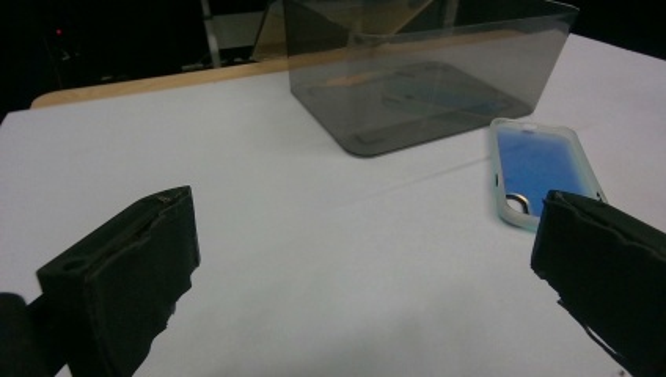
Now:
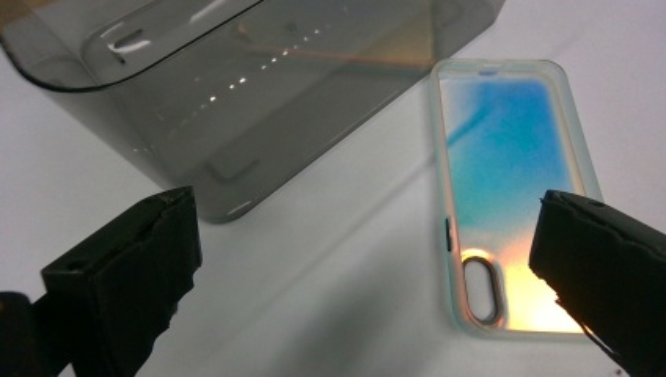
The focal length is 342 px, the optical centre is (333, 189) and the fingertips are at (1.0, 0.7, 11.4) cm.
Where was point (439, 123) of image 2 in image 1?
[494, 144]
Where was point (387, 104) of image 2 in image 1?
[461, 132]
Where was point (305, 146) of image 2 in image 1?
[411, 139]
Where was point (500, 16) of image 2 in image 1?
[535, 111]
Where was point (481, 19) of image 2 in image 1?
[523, 110]
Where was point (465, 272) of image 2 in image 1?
[507, 200]
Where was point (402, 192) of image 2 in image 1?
[469, 165]
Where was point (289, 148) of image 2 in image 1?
[402, 138]
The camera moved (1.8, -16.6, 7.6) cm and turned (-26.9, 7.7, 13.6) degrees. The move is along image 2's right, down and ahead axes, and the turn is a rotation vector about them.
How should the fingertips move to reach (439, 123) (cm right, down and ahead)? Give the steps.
Match in image 1: (494, 144)
Lens distortion: small
Without the rotation = (494, 144) rotated by (26.9, -7.7, -13.6) degrees = (431, -77)
Shift in y = -77 − 123 = -200 px
Pixels from centre = -77 − 189 = -266 px
Depth = (focal length × move down − pixels from centre × move ahead) ÷ shift = (342 × (-16.6) − (-266) × 7.6) ÷ (-200) = (-5677.2 − (-2021.6)) ÷ (-200) = -3655.6 ÷ (-200) = 18.3 cm
Right of the camera = (x − centre x) × depth ÷ focal length = (439 − 333) × 18.3 ÷ 342 = 5.7 cm
Down from the camera = (y − centre y) × depth ÷ focal length = (123 − 189) × 18.3 ÷ 342 = -3.5 cm
From the fingertips = (right, down, depth) − fingertips = (5.7, -3.5, 18.3) − (1.0, 0.7, 11.4) = (4.7, -4.2, 6.9) cm
Between the fingers? no
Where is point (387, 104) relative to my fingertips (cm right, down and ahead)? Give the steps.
Match in image 1: (461, 132)
Lens distortion: small
Without the rotation = (461, 132) rotated by (26.9, -7.7, -13.6) degrees = (393, -86)
Shift in y = -86 − 104 = -190 px
Pixels from centre = -86 − 189 = -275 px
Depth = (focal length × move down − pixels from centre × move ahead) ÷ shift = (342 × (-16.6) − (-275) × 7.6) ÷ (-190) = (-5677.2 − (-2090)) ÷ (-190) = -3587.2 ÷ (-190) = 18.9 cm
Right of the camera = (x − centre x) × depth ÷ focal length = (387 − 333) × 18.9 ÷ 342 = 3.0 cm
Down from the camera = (y − centre y) × depth ÷ focal length = (104 − 189) × 18.9 ÷ 342 = -4.7 cm
From the fingertips = (right, down, depth) − fingertips = (3.0, -4.7, 18.9) − (1.0, 0.7, 11.4) = (2.0, -5.4, 7.5) cm
Between the fingers? no
